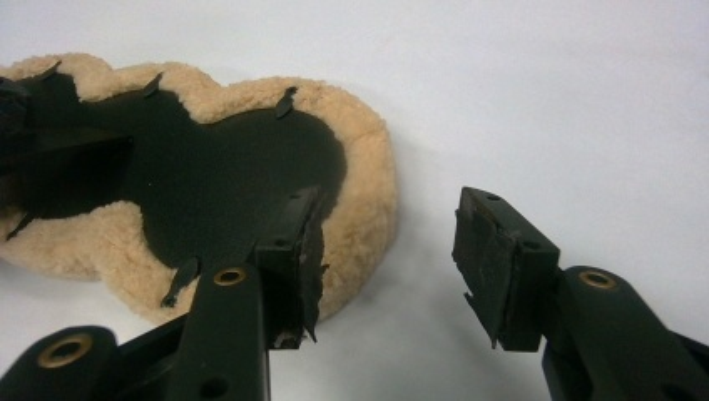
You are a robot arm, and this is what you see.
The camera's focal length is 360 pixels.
Estimate the distance between the camera and the spot at (328, 71). (in centimetres) Return JSON. -> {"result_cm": 23.5}
Camera distance of the spot at (84, 27) in centimetres? Return JSON. -> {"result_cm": 33.4}
What's the straight distance from the spot at (599, 181) over to the spot at (84, 27) in centimetres? Return JSON. -> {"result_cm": 42.6}
How far is the spot at (171, 149) from where the picture was taken in centimetres? Return JSON. -> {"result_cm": 17.7}
If I drew a straight line from the spot at (539, 107) to the spot at (171, 149), how long would it be in centimetres? Return JSON. -> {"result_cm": 18.8}
How much distance lies between the spot at (328, 71) and the spot at (606, 141), point to point in centimetres? Return JSON. -> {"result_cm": 16.0}
Tell me the distance from the viewpoint to the spot at (539, 107). (in centimetres) Return JSON. -> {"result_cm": 18.9}
